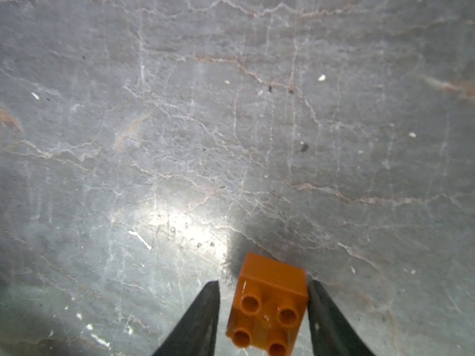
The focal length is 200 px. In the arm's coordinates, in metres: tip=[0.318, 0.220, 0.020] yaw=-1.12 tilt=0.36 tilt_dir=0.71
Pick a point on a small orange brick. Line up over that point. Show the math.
Small orange brick: at (270, 308)
Where the gripper would land: (263, 291)
Offset right in the image ≈ 0.004 m
Offset up in the image ≈ -0.001 m
Image right, in the arm's axes = (cos(yaw), sin(yaw)) = (cos(-1.12), sin(-1.12)) = (0.436, -0.900)
Image up, in the arm's axes = (-sin(yaw), cos(yaw)) = (0.900, 0.436)
Move = offset right × image right + offset up × image up = 0.004 × (0.436, -0.900) + (-0.001) × (0.900, 0.436) = (0.001, -0.004) m
New position = tip + move = (0.318, 0.220) + (0.001, -0.004) = (0.319, 0.216) m
Length of the move = √(0.001² + (-0.004)²) = 0.004 m
Lined up already (within 0.02 m)? 0.004 < 0.02, so yes
